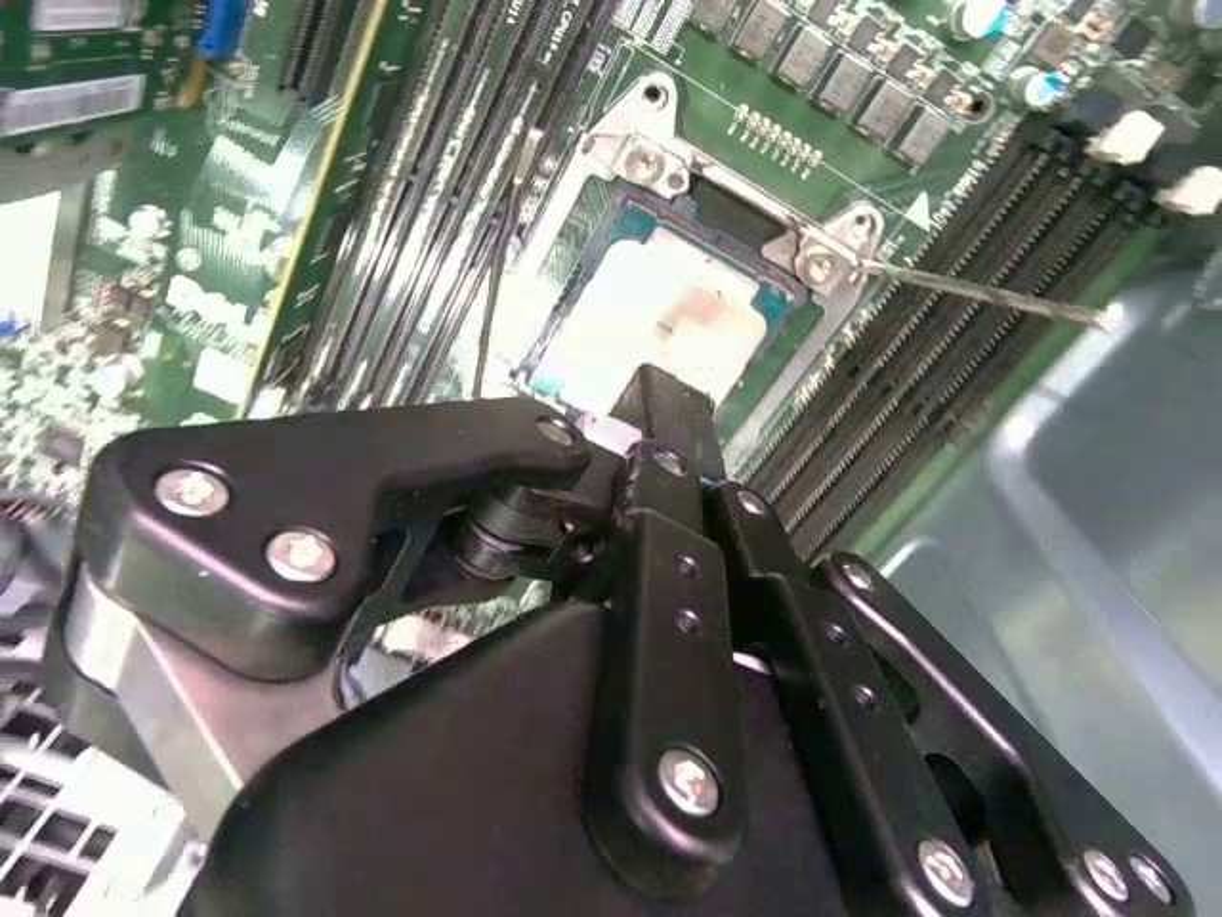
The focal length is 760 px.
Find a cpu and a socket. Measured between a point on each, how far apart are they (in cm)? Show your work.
Cpu: pixel (650, 316), depth ≈ 18.2 cm
Socket: pixel (640, 161), depth ≈ 16.8 cm
Gap across the image ≈ 3.2 cm
Depth gap = 18.2 - 16.8 = 1.4 cm
Total distance = sqrt(gap across the image^2 + depth gap^2) = sqrt(3.2^2 + 1.4^2) = 3.5 cm
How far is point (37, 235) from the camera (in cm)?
17.8
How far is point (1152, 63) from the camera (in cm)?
15.8
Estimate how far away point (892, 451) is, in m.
0.205
